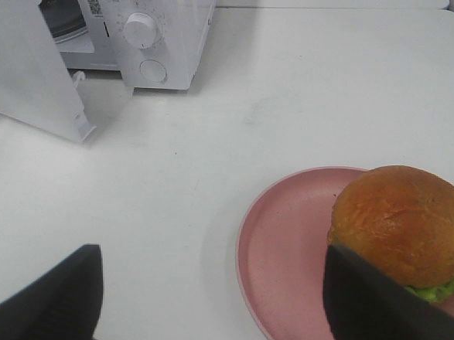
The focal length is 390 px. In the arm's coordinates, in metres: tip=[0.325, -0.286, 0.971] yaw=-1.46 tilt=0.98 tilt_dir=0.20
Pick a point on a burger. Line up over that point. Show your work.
Burger: pixel (396, 224)
Where the gripper would land: below the picture
Offset right in the picture ≈ 0.118 m
Offset up in the picture ≈ 0.086 m
Picture right, in the arm's axes = (cos(yaw), sin(yaw)) = (cos(-1.46), sin(-1.46)) = (0.111, -0.994)
Picture up, in the arm's axes = (-sin(yaw), cos(yaw)) = (0.994, 0.111)
Move = offset right × picture right + offset up × picture up = 0.118 × (0.111, -0.994) + 0.086 × (0.994, 0.111) = (0.099, -0.108) m
Target = tip + move = (0.325, -0.286) + (0.099, -0.108) = (0.424, -0.394) m
Distance to move = √(0.099² + (-0.108)²) = 0.147 m
Lined up before the move (within 0.02 m)? 0.147 ≥ 0.02, so no
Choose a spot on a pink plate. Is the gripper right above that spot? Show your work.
Pink plate: pixel (291, 255)
Where the gripper would land: below the picture
Offset right in the picture ≈ 0.050 m
Offset up in the picture ≈ 0.103 m
Picture right, in the arm's axes = (cos(yaw), sin(yaw)) = (cos(-1.46), sin(-1.46)) = (0.111, -0.994)
Picture up, in the arm's axes = (-sin(yaw), cos(yaw)) = (0.994, 0.111)
Move = offset right × picture right + offset up × picture up = 0.050 × (0.111, -0.994) + 0.103 × (0.994, 0.111) = (0.108, -0.038) m
Target = tip + move = (0.325, -0.286) + (0.108, -0.038) = (0.433, -0.324) m
Distance to move = √(0.108² + (-0.038)²) = 0.114 m
Lined up (within 0.02 m)? 0.114 ≥ 0.02, so no
